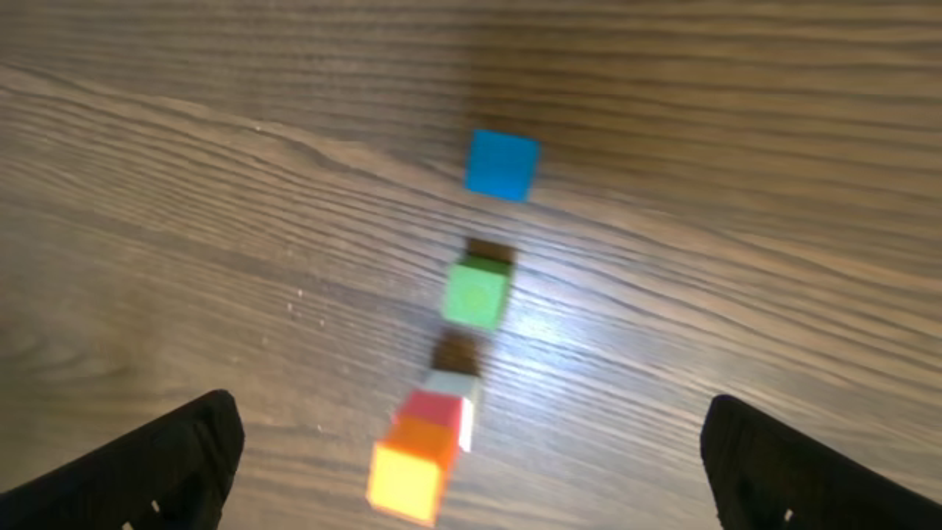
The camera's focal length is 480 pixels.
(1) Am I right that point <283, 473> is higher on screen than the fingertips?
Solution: No.
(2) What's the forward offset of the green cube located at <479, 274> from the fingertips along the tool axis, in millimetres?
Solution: Approx. 115 millimetres.
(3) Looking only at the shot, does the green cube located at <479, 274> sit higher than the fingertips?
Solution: Yes.
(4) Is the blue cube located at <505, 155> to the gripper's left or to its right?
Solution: It's right for the blue cube located at <505, 155>.
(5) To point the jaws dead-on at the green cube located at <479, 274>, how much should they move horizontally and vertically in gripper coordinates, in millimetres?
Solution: It's 2 millimetres right and 29 millimetres down.
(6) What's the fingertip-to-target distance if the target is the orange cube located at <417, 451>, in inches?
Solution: About 3.8 inches straight-line.
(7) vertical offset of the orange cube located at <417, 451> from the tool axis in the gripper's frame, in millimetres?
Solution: Move 76 millimetres down.
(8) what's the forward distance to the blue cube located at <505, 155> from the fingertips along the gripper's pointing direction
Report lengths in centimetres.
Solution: I'd say 13.2 centimetres.
